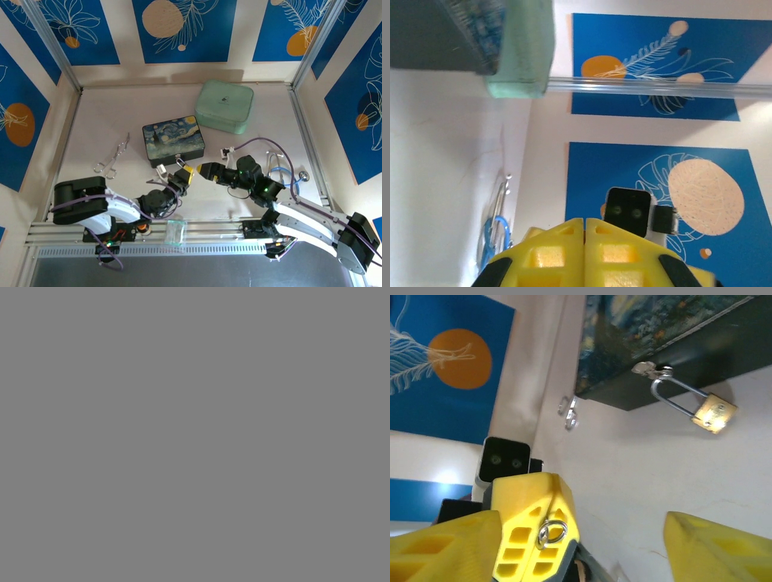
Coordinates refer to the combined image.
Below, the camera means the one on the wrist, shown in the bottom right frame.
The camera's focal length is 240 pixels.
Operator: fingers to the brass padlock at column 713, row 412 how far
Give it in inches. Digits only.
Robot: 6.7
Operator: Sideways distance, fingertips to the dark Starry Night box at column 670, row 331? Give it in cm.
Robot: right 6.6
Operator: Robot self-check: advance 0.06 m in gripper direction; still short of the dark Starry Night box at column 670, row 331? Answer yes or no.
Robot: yes
